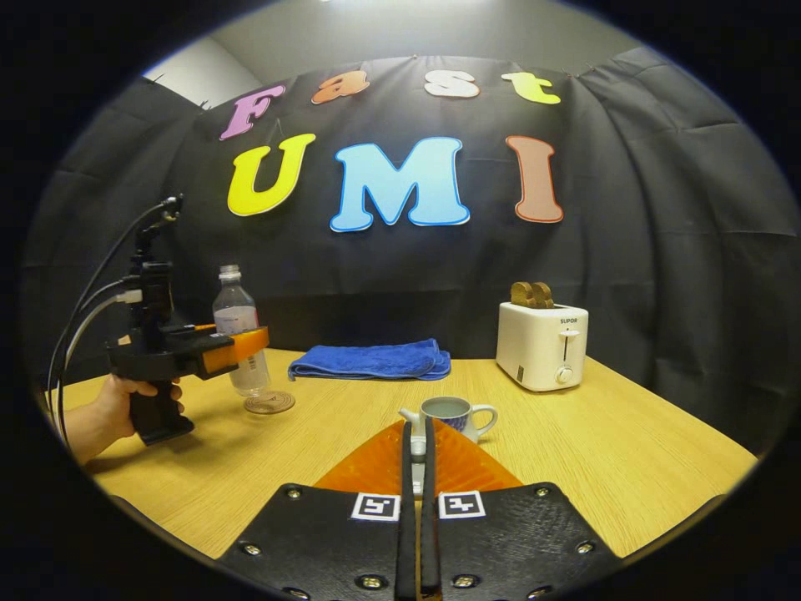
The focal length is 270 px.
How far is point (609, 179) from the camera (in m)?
0.55
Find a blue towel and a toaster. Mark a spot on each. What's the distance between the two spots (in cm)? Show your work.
Blue towel: pixel (372, 361), depth ≈ 56.3 cm
Toaster: pixel (544, 343), depth ≈ 41.0 cm
Gap across the image ≈ 31.8 cm
Depth gap = 56.3 - 41.0 = 15.3 cm
Distance = sqrt(gap across the image^2 + depth gap^2) = sqrt(31.8^2 + 15.3^2) = 35.3 cm
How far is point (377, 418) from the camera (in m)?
0.37
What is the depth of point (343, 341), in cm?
69.6
